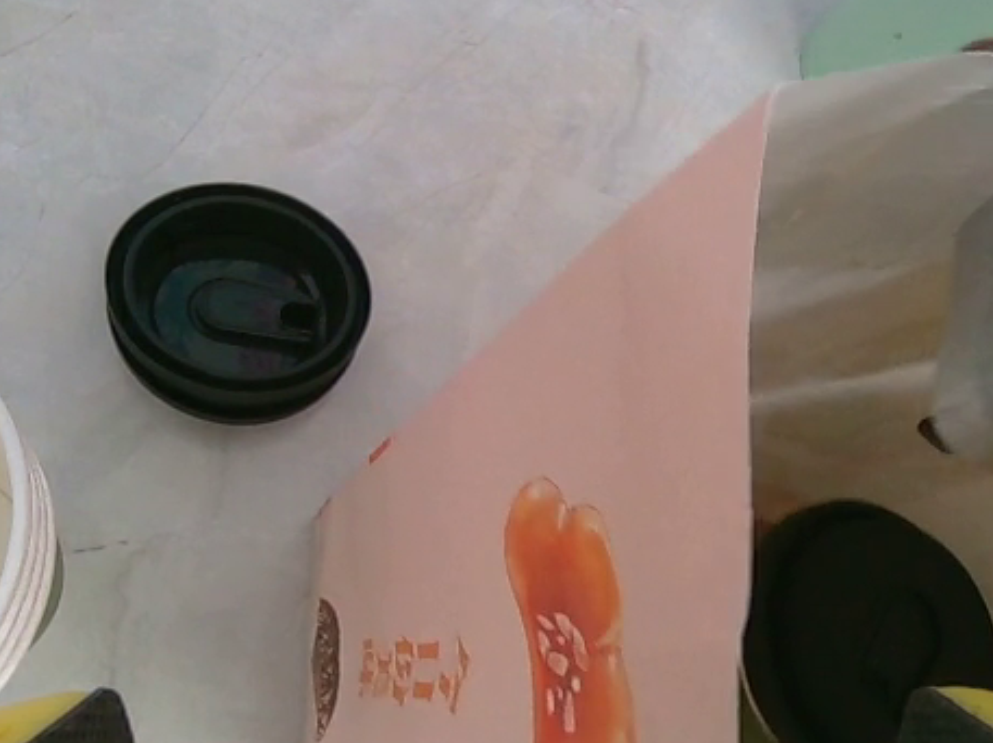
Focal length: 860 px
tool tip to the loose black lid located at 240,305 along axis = 23.2 cm.
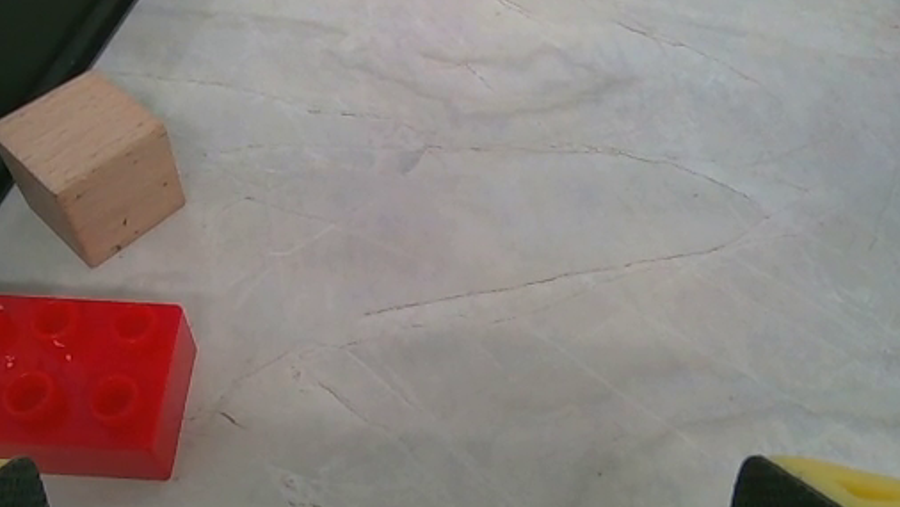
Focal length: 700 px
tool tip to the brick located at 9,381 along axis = 4.1 cm.
